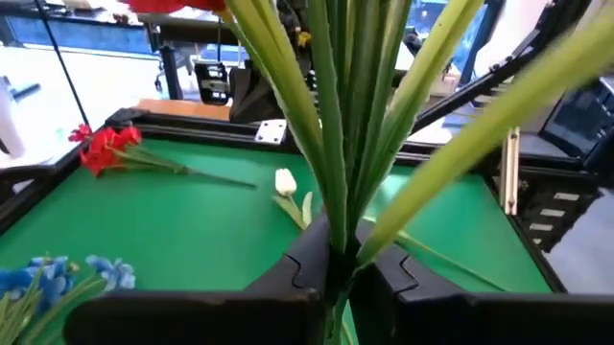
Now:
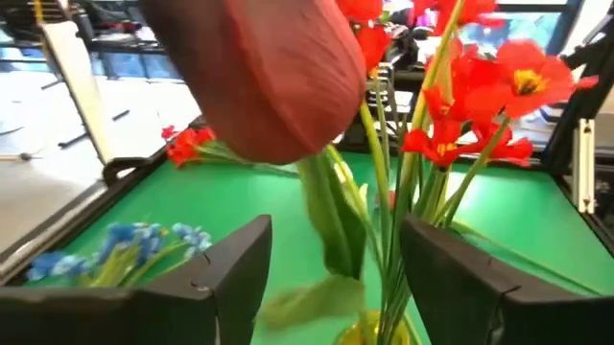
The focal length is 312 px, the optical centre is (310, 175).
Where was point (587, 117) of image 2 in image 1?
[515, 125]
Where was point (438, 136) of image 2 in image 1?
moved
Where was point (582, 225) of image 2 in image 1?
[508, 226]
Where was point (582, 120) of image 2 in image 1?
[510, 127]
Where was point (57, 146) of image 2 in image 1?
out of view
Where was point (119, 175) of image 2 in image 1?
[15, 189]
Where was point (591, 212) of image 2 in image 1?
[514, 213]
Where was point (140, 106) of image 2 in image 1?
[53, 80]
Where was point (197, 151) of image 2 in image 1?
[117, 157]
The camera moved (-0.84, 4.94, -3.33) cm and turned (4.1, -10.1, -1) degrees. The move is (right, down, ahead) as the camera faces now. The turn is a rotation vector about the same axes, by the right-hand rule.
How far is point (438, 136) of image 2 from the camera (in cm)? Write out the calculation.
Same point in image 1: it moved, so can't triangulate
Depth ~ 11.6 cm
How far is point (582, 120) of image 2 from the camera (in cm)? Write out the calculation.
Same point in image 1: (510, 127)
Lens distortion: small
Corrected for the turn = (510, 127) rotated by (-4.1, 10.1, 1) degrees = (597, 149)
Parallax in y = 149 - 120 = 29 px
Pixels from centre = 149 - 175 = -26 px
Depth = (focal length * move down - pixels from centre * move ahead) / parallax = (312 * 4.94 - (-26) * (-3.33)) / 29 = (1541.28 - 86.58) / 29 = 1454.7 / 29 = 50.2 cm
